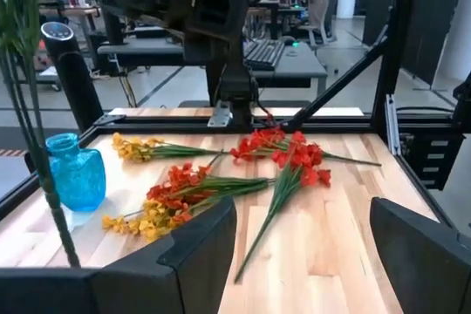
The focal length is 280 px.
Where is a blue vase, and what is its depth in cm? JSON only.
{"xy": [76, 162], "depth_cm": 43.9}
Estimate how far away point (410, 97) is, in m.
3.419
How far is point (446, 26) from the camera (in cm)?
347.7
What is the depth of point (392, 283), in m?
0.090
